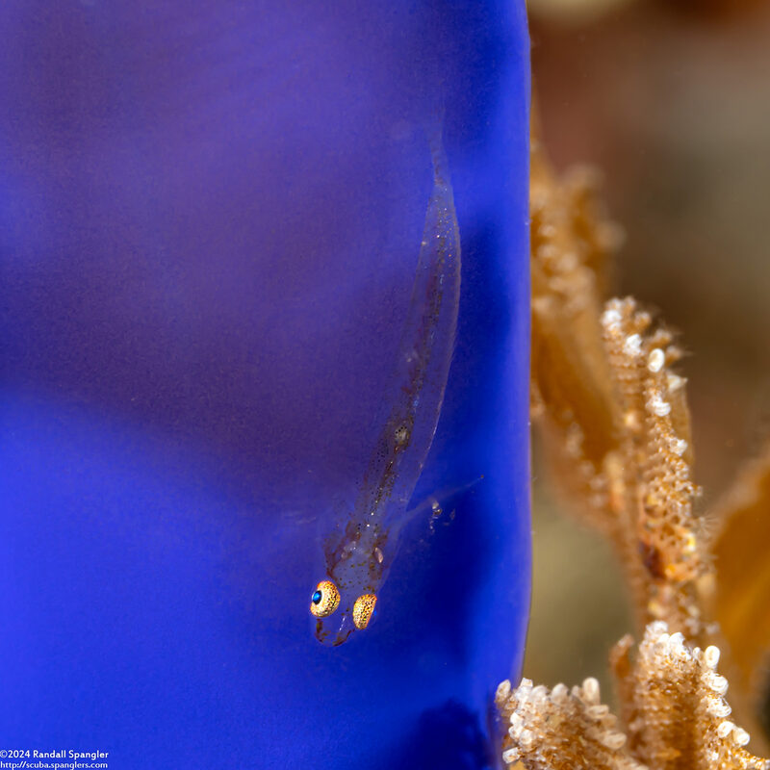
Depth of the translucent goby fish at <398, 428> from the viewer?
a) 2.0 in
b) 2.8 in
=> a)
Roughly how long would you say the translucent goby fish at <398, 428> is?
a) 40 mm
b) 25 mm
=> b)
